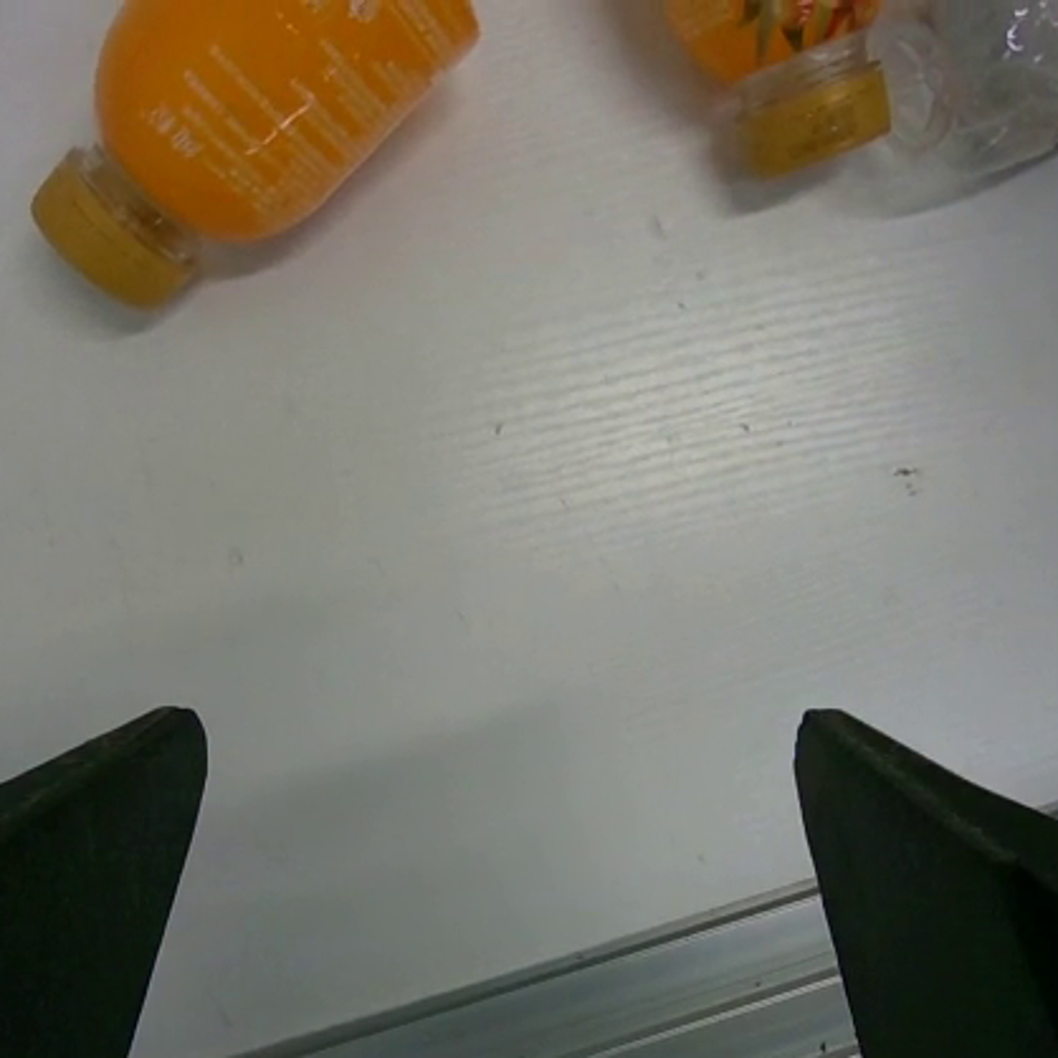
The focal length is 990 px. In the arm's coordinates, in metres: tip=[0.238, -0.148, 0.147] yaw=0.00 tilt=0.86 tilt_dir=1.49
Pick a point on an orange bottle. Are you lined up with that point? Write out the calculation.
Orange bottle: at (239, 107)
Spot straight below the gripper: (474, 663)
Error right in the picture ~ -0.055 m
Error up in the picture ~ 0.132 m
Picture right, in the arm's axes = (cos(yaw), sin(yaw)) = (cos(0.00), sin(0.00)) = (1.000, 0.000)
Picture up, in the arm's axes = (-sin(yaw), cos(yaw)) = (0.000, 1.000)
Move = error right * picture right + error up * picture up = -0.055 * (1.000, 0.000) + 0.132 * (0.000, 1.000) = (-0.055, 0.132) m
Target = tip + move = (0.238, -0.148) + (-0.055, 0.132) = (0.183, -0.016) m
Length of the move = sqrt((-0.055)**2 + 0.132**2) = 0.143 m
Lined up (within 0.02 m)? 0.143 >= 0.02, so no
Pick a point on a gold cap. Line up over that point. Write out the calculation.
Gold cap: at (828, 120)
Spot straight below the gripper: (474, 663)
Error right in the picture ~ 0.093 m
Error up in the picture ~ 0.146 m
Picture right, in the arm's axes = (cos(yaw), sin(yaw)) = (cos(0.00), sin(0.00)) = (1.000, 0.000)
Picture up, in the arm's axes = (-sin(yaw), cos(yaw)) = (0.000, 1.000)
Move = error right * picture right + error up * picture up = 0.093 * (1.000, 0.000) + 0.146 * (0.000, 1.000) = (0.093, 0.146) m
Target = tip + move = (0.238, -0.148) + (0.093, 0.146) = (0.331, -0.002) m
Length of the move = sqrt(0.093**2 + 0.146**2) = 0.173 m
Lined up to begin with (within 0.02 m)? 0.173 >= 0.02, so no
